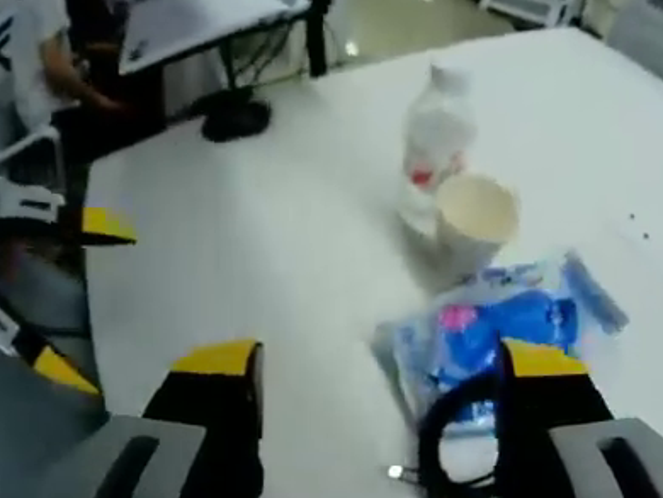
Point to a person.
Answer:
(62, 41)

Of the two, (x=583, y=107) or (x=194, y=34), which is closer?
(x=194, y=34)

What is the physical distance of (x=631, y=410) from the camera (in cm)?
22.0

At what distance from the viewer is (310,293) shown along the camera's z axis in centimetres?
32.9

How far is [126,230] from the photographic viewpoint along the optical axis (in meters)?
0.253

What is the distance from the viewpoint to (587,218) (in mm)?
346

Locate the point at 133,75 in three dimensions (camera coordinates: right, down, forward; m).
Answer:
(-0.254, -0.199, 0.361)

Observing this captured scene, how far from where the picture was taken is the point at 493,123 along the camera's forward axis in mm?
453

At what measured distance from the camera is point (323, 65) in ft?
2.065

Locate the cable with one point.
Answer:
(461, 441)

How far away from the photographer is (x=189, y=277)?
0.344 m

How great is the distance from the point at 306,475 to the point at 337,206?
0.879 feet

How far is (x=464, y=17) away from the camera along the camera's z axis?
257.0 cm

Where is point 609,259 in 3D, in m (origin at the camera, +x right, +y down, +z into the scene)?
(0.302, 0.026, 0.312)

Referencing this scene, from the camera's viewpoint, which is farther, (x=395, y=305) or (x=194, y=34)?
(x=194, y=34)

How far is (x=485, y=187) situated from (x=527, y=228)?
4.22 inches

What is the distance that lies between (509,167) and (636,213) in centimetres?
19.2

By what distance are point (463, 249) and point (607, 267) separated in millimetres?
196

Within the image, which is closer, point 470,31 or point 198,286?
point 198,286

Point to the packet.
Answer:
(502,322)
